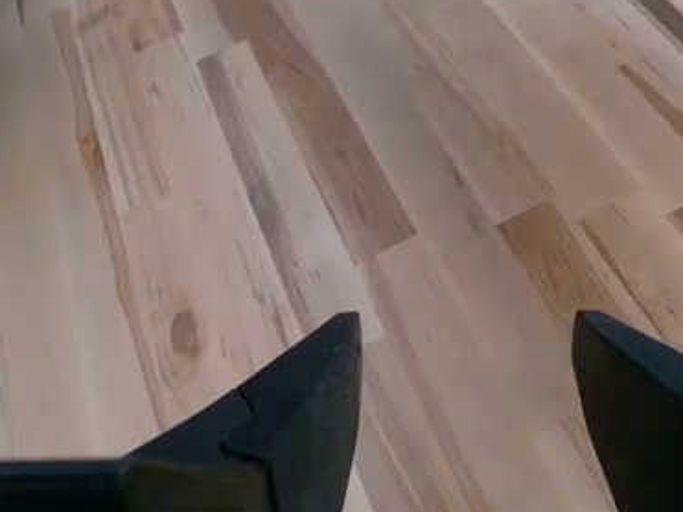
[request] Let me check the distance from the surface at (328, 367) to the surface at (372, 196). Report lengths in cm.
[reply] 31.0 centimetres
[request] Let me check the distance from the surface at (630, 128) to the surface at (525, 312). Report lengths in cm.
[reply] 14.6 centimetres
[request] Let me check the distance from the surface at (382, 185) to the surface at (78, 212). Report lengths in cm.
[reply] 21.4 centimetres
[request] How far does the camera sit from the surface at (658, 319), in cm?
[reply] 30.7 centimetres
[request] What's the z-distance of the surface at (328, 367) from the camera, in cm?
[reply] 8.2 centimetres
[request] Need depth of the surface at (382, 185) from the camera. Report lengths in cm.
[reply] 38.9 centimetres
